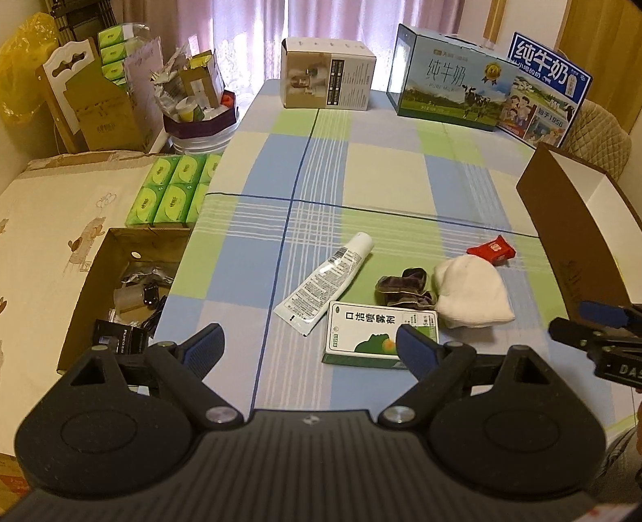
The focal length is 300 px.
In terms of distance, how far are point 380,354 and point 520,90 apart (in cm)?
72.9

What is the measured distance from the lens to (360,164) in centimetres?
48.3

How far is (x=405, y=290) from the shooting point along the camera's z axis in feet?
0.977

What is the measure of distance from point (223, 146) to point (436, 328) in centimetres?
102.0

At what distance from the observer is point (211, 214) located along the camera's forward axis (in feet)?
1.287

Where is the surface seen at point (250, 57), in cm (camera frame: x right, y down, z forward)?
(-35.4, -104.6, 127.9)

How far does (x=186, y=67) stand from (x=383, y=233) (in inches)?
38.55

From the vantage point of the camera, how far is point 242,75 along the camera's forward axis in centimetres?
135.1

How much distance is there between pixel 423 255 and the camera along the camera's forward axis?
38.4cm

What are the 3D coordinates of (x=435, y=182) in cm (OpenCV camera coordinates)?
(19.5, -13.2, 47.7)

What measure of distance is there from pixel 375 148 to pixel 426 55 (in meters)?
0.241

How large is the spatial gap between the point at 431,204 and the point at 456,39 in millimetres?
432

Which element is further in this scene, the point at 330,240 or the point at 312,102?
the point at 312,102

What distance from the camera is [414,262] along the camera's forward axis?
0.375 meters

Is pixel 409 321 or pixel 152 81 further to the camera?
pixel 152 81

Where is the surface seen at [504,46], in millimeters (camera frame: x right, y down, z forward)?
(643, -727, 700)

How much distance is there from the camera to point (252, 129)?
521 mm

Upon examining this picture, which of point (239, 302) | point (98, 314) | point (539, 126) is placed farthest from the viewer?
point (539, 126)

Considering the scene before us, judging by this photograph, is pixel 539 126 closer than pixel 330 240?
No

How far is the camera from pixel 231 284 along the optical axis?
33.1 centimetres

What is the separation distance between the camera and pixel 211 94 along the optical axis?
92.0cm

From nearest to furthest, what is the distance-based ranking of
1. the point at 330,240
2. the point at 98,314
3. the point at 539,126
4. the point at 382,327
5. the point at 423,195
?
1. the point at 382,327
2. the point at 330,240
3. the point at 423,195
4. the point at 98,314
5. the point at 539,126

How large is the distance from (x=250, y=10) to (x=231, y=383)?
5.196ft
